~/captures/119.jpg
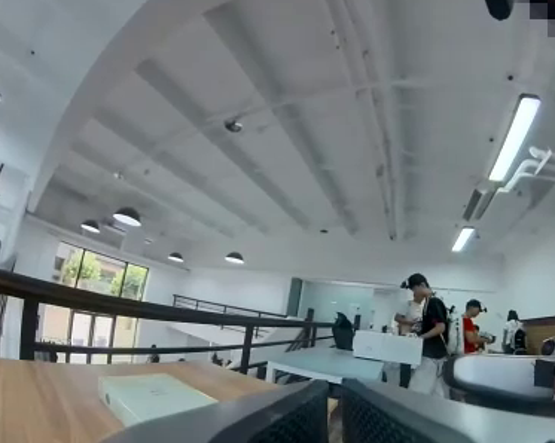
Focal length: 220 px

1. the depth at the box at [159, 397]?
0.50 meters.
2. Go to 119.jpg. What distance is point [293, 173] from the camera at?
Estimated at 4.81 meters.
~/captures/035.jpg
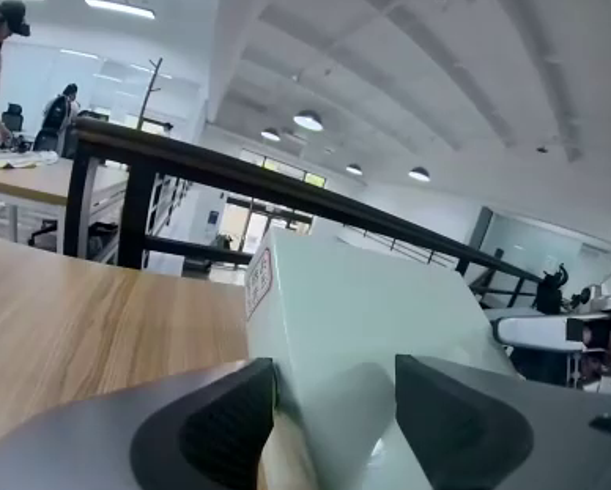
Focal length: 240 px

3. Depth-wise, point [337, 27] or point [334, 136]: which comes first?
Point [337, 27] is the nearer one.
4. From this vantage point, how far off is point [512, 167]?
4.46 meters or so.
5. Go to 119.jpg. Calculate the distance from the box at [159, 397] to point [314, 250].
That's roughly 6.65 meters.
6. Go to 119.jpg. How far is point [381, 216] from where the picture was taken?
5.26 meters or so.
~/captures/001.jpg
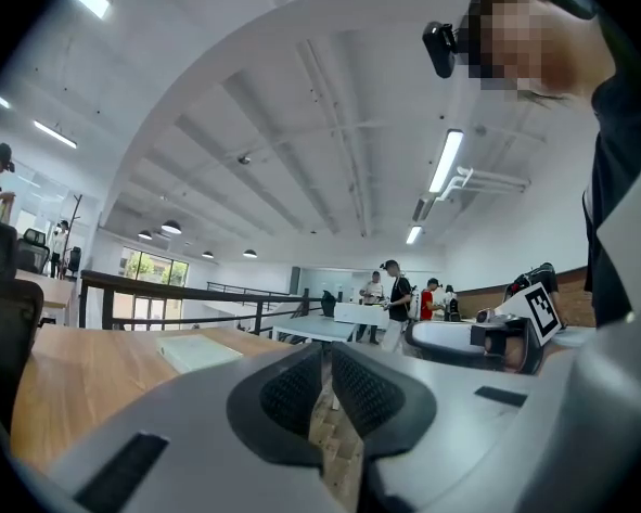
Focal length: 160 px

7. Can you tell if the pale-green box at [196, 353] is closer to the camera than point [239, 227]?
Yes.
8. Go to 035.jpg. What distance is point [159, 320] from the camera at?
I'd estimate 0.34 meters.
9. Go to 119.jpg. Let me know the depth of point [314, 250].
The camera is 6.96 meters from point [314, 250].
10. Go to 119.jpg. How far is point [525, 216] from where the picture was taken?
I'd say 2.66 meters.
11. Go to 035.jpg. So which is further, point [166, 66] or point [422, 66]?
That would be point [166, 66].
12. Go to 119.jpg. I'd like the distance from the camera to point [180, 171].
It's 5.31 meters away.
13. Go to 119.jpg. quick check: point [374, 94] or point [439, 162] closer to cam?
Point [374, 94] is the nearer one.
